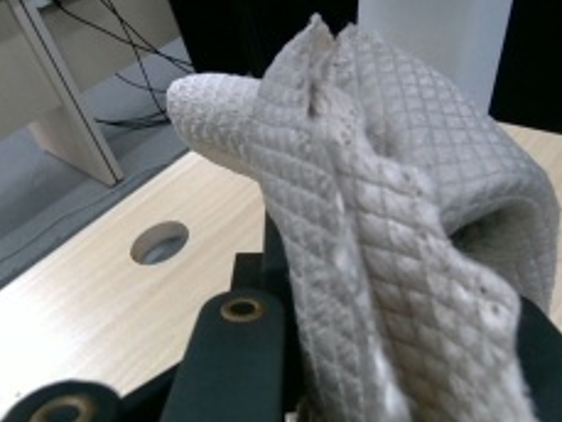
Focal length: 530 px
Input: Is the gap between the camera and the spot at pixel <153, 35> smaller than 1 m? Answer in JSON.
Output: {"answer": false}
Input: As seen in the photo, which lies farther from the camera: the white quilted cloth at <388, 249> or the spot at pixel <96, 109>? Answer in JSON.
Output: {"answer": "spot at pixel <96, 109>"}
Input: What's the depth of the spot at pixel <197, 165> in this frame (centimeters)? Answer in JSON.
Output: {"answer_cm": 51.6}
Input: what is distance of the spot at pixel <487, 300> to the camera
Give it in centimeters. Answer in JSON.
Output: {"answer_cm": 6.2}
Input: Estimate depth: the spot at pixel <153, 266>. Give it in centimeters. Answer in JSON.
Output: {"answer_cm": 41.9}
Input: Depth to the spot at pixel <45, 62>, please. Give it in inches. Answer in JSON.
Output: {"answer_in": 59.7}
